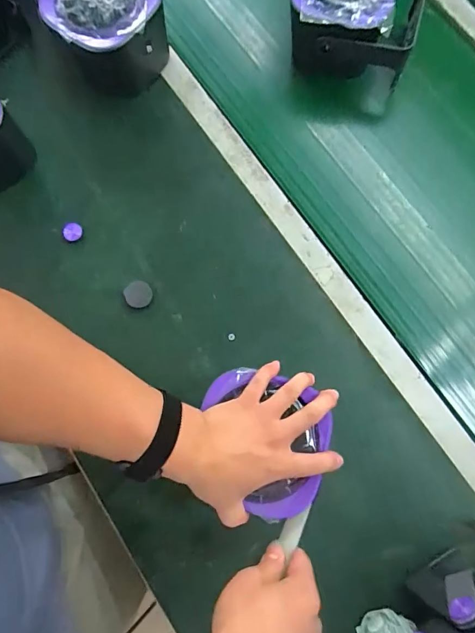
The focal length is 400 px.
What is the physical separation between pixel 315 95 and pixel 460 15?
0.261 m

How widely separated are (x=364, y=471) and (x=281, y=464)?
194 millimetres

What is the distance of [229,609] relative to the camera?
0.997 ft

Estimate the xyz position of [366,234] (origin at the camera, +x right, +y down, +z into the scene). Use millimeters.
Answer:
(195, -123, 595)

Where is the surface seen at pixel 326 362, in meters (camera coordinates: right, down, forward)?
(0.120, 0.062, 0.536)

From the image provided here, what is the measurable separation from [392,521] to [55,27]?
2.497ft

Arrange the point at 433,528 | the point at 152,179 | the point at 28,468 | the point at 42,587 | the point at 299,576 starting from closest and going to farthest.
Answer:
the point at 299,576
the point at 42,587
the point at 433,528
the point at 28,468
the point at 152,179

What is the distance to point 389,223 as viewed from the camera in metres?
0.587

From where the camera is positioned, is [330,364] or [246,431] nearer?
[246,431]

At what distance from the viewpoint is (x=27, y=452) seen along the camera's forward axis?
0.543 metres

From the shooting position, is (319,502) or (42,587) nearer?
(42,587)

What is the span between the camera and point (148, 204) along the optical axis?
595 mm

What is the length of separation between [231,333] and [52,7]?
0.476 metres

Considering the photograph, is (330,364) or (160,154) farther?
(160,154)

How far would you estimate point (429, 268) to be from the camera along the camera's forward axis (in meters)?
0.576

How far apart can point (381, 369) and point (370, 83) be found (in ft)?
1.422

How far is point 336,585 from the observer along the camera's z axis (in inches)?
19.35

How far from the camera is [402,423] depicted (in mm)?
511

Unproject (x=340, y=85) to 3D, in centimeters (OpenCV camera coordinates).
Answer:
(16.1, -35.9, 62.1)

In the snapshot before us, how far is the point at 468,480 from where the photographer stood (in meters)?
0.497

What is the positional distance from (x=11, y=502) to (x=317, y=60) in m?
0.695

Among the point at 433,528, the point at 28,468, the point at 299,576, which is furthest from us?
the point at 28,468

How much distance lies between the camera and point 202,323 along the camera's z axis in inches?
22.01
